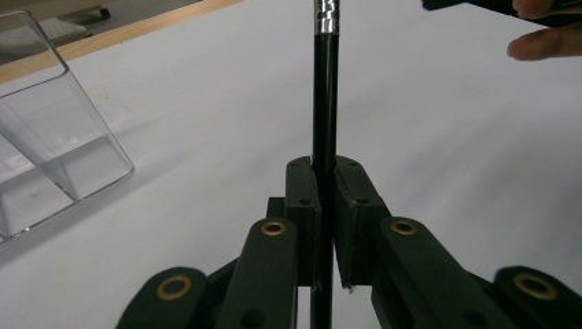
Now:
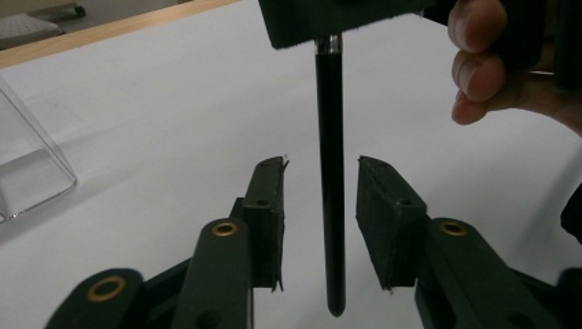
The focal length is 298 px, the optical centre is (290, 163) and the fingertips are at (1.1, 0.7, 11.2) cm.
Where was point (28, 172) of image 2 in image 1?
[90, 158]
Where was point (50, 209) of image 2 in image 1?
[112, 193]
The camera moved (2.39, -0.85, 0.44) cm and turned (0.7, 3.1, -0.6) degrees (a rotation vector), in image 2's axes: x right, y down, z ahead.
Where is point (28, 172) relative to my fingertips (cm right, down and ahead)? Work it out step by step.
Same point in image 1: (90, 158)
Lens distortion: small
Corrected for the turn = (90, 158) rotated by (-0.7, -3.1, 0.6) degrees = (66, 159)
Parallax in x = 66 − 28 = 38 px
Pixels from centre = 66 − 290 = -224 px
Depth = (focal length × move right − pixels from centre × move ahead) ÷ parallax = (298 × 2.39 − (-224) × 0.44) ÷ 38 = (712.22 − (-98.56)) ÷ 38 = 810.78 ÷ 38 = 21.3 cm
Right of the camera ≈ -18.9 cm
Down from the camera ≈ 0.6 cm
From the fingertips = (right, down, depth) − fingertips = (-18.9, 0.6, 21.3) − (1.1, 0.7, 11.2) = (-20.0, -0.1, 10.1) cm
If I closed now, would that point be between the fingertips? no
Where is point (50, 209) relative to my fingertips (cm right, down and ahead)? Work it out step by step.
Same point in image 1: (112, 193)
Lens distortion: small
Corrected for the turn = (112, 193) rotated by (-0.7, -3.1, 0.6) degrees = (89, 196)
Parallax in x = 89 − 50 = 39 px
Pixels from centre = 89 − 290 = -201 px
Depth = (focal length × move right − pixels from centre × move ahead) ÷ parallax = (298 × 2.39 − (-201) × 0.44) ÷ 39 = (712.22 − (-88.44)) ÷ 39 = 800.66 ÷ 39 = 20.5 cm
Right of the camera ≈ -16.7 cm
Down from the camera ≈ 3.2 cm
From the fingertips = (right, down, depth) − fingertips = (-16.7, 3.2, 20.5) − (1.1, 0.7, 11.2) = (-17.8, 2.5, 9.3) cm
If I closed now, would that point be between the fingertips? no
